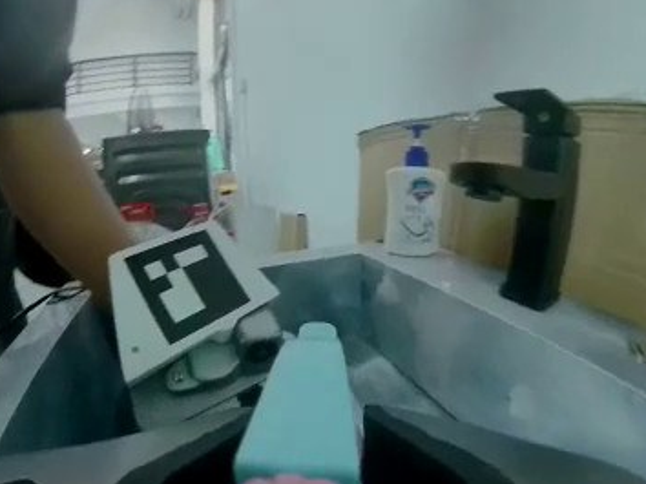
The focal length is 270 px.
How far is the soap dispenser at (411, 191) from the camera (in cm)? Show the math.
Physical span ≈ 7.2 cm
Edge pixels: (387, 191), (442, 191)
Apparent span = 442 - 387 = 55 px
Distance from the camera = focal length * physical span / apparent span = 270 * 7.2 / 55 = 35.3 cm
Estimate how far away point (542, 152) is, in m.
0.176
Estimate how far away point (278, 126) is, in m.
1.073
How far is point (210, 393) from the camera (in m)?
0.139
